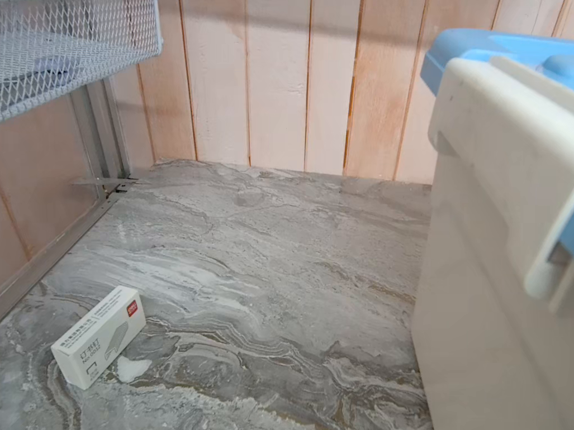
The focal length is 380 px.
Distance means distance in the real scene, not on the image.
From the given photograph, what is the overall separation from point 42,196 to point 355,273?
1.083ft

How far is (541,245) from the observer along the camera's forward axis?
75 millimetres

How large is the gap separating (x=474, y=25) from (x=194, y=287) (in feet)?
1.231

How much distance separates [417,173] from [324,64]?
0.545 feet

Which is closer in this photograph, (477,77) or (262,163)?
(477,77)

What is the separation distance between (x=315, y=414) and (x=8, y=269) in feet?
1.078

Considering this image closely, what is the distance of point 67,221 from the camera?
45.6 centimetres

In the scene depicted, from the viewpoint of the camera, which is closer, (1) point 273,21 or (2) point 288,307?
(2) point 288,307

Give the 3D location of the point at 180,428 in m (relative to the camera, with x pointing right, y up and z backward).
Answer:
(-0.059, -0.113, -0.208)

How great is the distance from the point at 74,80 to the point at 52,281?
144 mm

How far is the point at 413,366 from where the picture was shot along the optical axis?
24.1 cm

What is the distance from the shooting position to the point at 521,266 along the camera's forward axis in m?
0.082

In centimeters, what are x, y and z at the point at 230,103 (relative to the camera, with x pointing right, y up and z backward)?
(-6.3, 12.0, -47.2)

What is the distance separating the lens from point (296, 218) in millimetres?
396

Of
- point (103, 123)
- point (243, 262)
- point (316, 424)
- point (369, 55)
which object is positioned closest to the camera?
point (316, 424)

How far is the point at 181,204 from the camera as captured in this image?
0.415 meters

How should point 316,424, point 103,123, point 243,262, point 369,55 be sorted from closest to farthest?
1. point 316,424
2. point 243,262
3. point 369,55
4. point 103,123

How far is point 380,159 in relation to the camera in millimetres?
473

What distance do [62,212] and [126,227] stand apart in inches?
4.70

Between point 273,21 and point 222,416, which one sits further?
point 273,21

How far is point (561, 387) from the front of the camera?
90mm

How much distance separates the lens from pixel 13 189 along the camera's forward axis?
389mm

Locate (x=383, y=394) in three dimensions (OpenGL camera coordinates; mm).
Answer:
(61, -107, -223)
